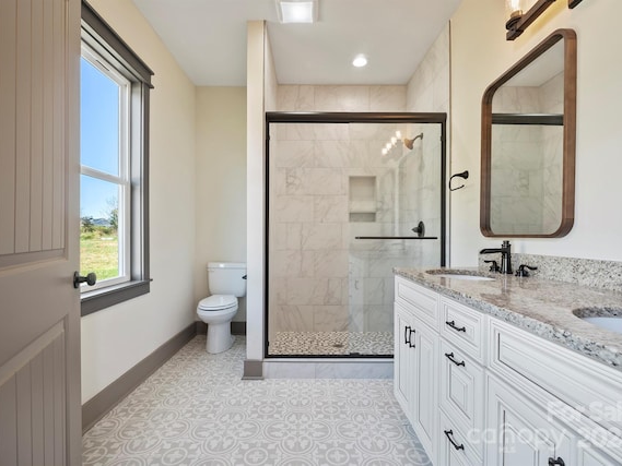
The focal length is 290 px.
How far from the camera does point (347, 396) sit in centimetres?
192

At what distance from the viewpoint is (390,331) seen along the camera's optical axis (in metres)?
2.60

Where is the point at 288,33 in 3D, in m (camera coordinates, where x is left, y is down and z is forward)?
(0.18, -1.56, 2.27)

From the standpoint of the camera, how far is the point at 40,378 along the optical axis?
0.75 m

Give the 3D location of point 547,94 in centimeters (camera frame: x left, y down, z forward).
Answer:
(-105, -62, 130)

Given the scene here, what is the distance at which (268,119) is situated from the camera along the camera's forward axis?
2.26m

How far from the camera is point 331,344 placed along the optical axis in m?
2.54

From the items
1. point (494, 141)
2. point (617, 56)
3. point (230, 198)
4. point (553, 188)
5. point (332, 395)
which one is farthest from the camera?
point (230, 198)

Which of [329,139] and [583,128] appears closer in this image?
[583,128]

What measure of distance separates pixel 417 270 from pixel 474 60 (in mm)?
1377

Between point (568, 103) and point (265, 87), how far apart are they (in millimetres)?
1832

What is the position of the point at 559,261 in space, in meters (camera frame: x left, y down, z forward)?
(-1.04, 0.12, 1.23)

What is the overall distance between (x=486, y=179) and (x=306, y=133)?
1.69m

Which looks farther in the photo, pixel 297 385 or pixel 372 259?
pixel 372 259

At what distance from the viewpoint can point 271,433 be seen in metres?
1.56

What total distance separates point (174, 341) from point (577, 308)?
2.71 metres

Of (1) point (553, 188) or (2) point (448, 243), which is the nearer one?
(1) point (553, 188)

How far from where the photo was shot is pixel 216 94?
303cm

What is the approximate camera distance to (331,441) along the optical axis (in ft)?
4.94

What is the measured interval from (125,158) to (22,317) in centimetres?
173

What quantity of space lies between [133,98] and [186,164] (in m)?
0.76

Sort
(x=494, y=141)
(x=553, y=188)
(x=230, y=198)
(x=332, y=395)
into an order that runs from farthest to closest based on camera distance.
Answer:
(x=230, y=198) → (x=332, y=395) → (x=494, y=141) → (x=553, y=188)

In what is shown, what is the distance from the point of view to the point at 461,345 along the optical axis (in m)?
1.03
